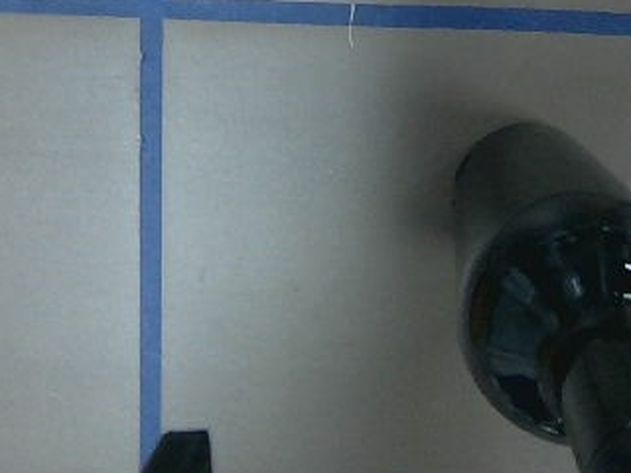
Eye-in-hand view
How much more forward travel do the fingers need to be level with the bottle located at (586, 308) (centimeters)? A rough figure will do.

7

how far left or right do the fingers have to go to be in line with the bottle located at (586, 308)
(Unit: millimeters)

right 32

